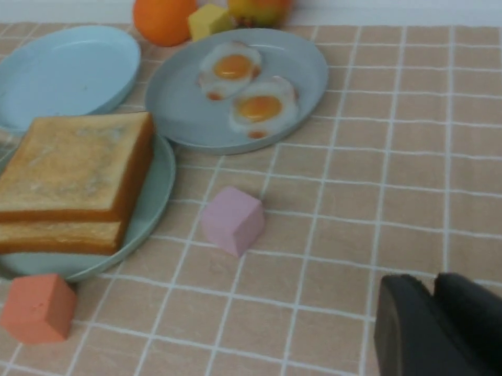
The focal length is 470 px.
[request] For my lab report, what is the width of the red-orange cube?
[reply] The breadth of the red-orange cube is about 4.7 centimeters.
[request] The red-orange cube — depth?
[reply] From the lens, the red-orange cube is about 33.4 centimeters away.
